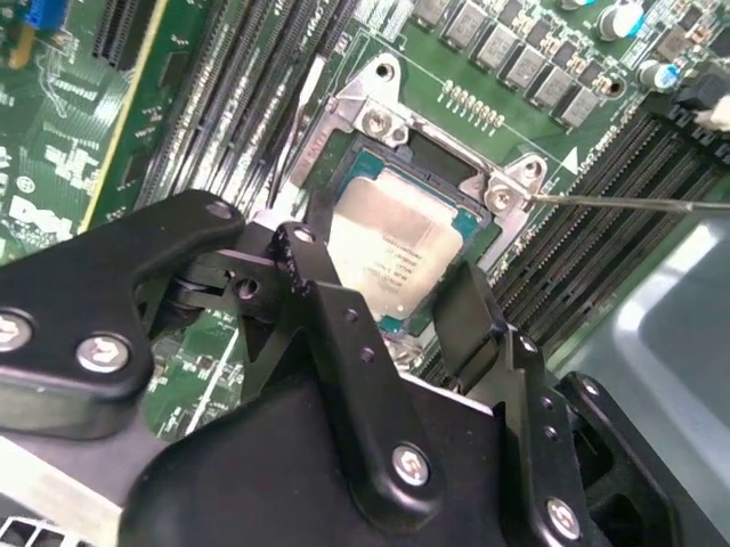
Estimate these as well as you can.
**Question:** Depth estimate for the thin lever rod seen at [639, 205], please. (Unit: centimetres)
**Answer:** 10.8 centimeters

**Question:** Can you tell if the cpu seen at [399, 244] is more than 40 centimeters away from the camera? Answer yes or no.
**Answer:** No

**Question:** Has the spot at pixel [264, 369] got more than 6 centimeters of space between it and the camera? Answer yes or no.
**Answer:** Yes

**Question:** Tell me how far into the scene the spot at pixel [649, 68] sits, measured from the camera. (Unit: centimetres)
**Answer:** 12.9 centimeters

**Question:** Please compare the spot at pixel [178, 19] and the spot at pixel [662, 367] and say which is nearer to the camera.
**Answer:** The spot at pixel [178, 19]

